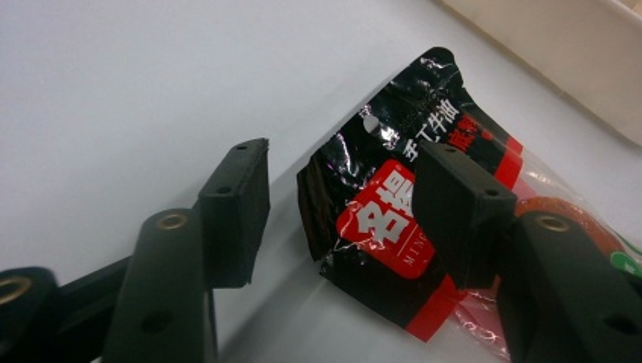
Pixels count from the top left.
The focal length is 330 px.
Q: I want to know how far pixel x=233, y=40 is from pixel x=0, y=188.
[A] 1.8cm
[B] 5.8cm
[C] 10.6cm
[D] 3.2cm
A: [C]
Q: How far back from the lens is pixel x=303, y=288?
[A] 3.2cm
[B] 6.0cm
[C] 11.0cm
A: [C]
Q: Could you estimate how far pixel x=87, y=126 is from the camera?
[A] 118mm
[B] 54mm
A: [A]
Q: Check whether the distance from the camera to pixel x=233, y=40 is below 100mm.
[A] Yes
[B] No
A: [B]
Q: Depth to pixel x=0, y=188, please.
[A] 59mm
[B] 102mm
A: [B]
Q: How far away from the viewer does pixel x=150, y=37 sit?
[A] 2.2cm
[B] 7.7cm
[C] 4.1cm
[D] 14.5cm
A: [D]
